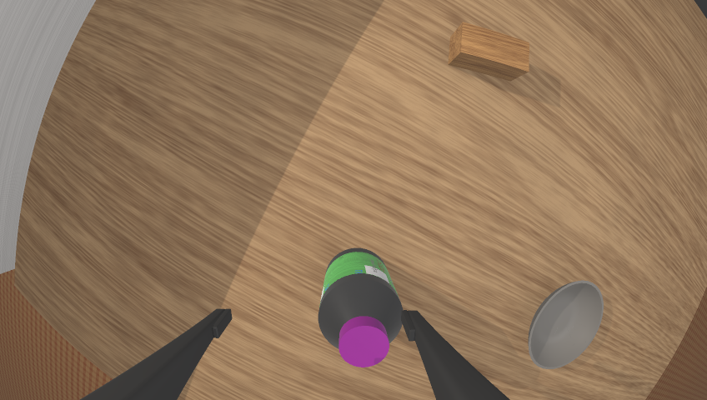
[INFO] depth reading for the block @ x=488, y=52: 24.7 cm
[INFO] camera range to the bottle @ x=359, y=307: 19.3 cm
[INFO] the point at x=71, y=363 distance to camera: 111.2 cm
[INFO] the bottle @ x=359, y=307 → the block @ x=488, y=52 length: 23.7 cm
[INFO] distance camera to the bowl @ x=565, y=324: 31.1 cm
